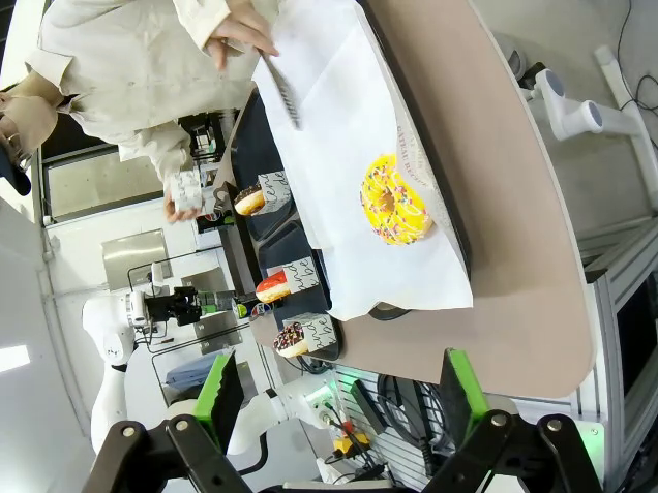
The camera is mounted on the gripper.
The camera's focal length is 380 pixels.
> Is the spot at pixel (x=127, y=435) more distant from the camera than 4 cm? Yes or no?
yes
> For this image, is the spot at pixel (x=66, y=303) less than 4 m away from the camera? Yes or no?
yes
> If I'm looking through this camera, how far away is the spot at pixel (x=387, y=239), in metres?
The distance between the lens and the spot at pixel (x=387, y=239) is 0.372 m.
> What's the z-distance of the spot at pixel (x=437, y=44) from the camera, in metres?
The spot at pixel (x=437, y=44) is at a depth of 0.316 m.
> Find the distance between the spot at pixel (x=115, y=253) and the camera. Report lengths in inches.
The camera is separated from the spot at pixel (x=115, y=253) by 122.5 in.
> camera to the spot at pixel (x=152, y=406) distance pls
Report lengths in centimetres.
From where the picture was taken, the spot at pixel (x=152, y=406) is about 286.6 cm away.
